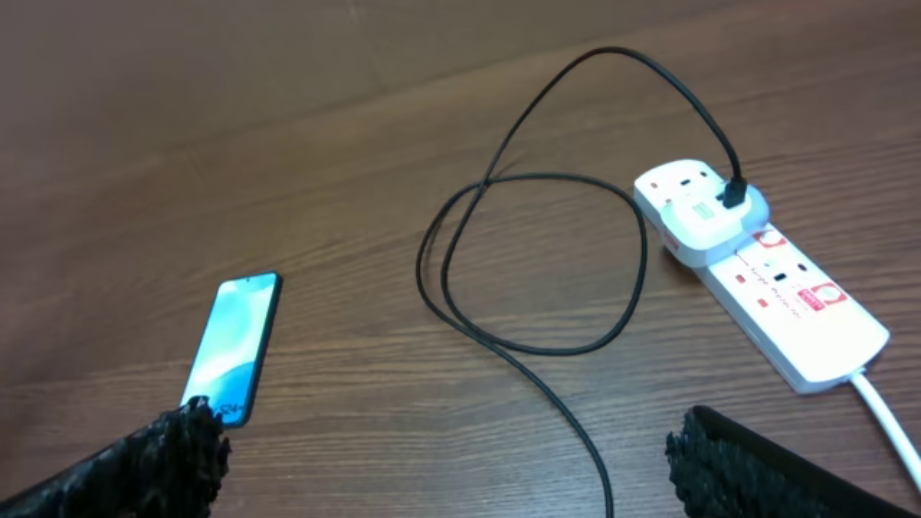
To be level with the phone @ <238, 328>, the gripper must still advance 0.32 meters.
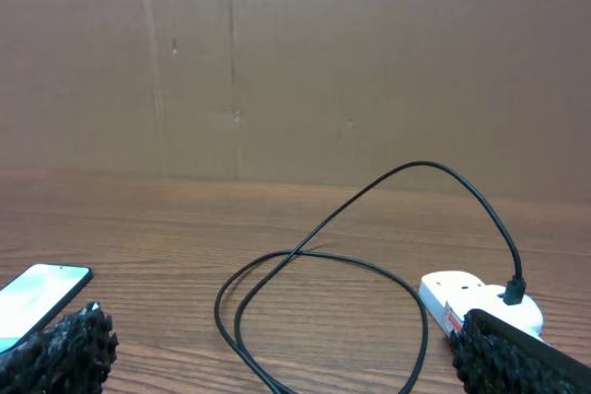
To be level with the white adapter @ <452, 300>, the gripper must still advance 0.17 meters.
